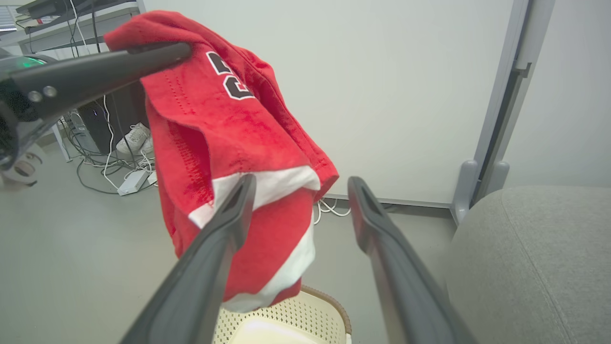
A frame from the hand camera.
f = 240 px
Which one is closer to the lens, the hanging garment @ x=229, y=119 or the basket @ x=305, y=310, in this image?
Looks like the hanging garment.

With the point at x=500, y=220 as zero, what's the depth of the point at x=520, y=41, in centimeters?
Roughly 14.1 cm.

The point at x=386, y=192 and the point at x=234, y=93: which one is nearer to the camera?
The nearer one is the point at x=234, y=93.

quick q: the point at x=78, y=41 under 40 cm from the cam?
no

